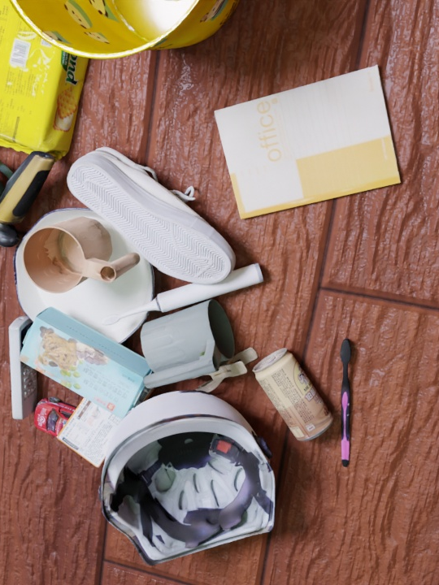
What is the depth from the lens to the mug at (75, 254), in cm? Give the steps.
Edges: (30, 279), (138, 254)
Real size across the line of sight ≈ 14.1 cm
Size in the image = √((138 − 30)² + (279 − 254)²) = 111 px
Focal length ≈ 750 px
Depth = focal length × real size / size in the image = 750 × 14.1 / 111 = 95.3 cm
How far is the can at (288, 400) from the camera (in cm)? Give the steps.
Edges: (267, 355), (320, 435)
Real size across the line of sight ≈ 12.8 cm
Size in the image = √((320 − 267)² + (435 − 355)²) = 96 px
Depth = focal length × real size / size in the image = 750 × 12.8 / 96 = 100.0 cm
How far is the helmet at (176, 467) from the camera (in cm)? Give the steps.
Edges: (100, 479), (275, 480)
Real size across the line of sight ≈ 23.5 cm
Size in the image = √((275 − 100)² + (480 − 479)²) = 175 px
Depth = focal length × real size / size in the image = 750 × 23.5 / 175 = 100.7 cm
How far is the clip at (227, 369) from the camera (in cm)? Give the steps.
Edges: (200, 391), (255, 350)
Real size across the line of sight ≈ 9.4 cm
Size in the image = √((255 − 200)² + (391 − 350)²) = 69 px
Depth = focal length × real size / size in the image = 750 × 9.4 / 69 = 102.2 cm
